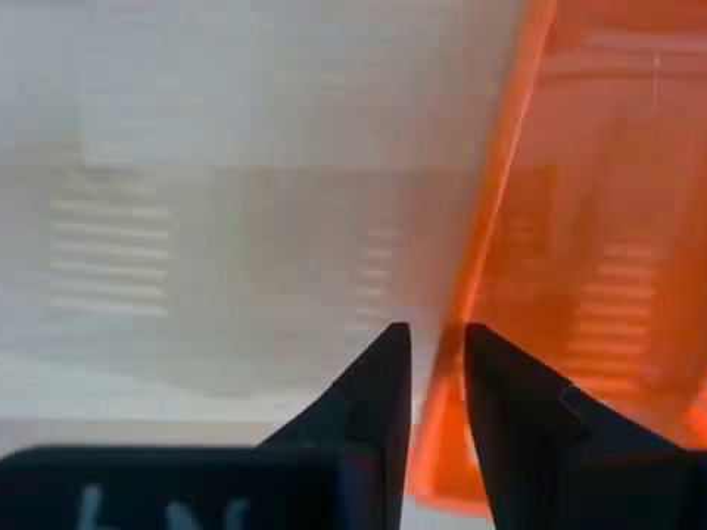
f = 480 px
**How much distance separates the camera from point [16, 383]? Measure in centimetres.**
Roughly 17.8 centimeters.

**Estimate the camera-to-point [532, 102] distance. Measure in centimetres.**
Roughly 13.7 centimeters.

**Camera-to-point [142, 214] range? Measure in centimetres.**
Roughly 15.8 centimeters.

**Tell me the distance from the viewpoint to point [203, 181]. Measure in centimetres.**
Roughly 15.3 centimeters.

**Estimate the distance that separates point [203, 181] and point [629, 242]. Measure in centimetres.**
Roughly 13.4 centimeters.

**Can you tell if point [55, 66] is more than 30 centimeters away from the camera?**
No.

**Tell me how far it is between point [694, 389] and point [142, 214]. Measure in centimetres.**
Roughly 19.1 centimeters.

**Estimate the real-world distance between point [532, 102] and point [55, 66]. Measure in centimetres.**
Roughly 14.0 centimeters.

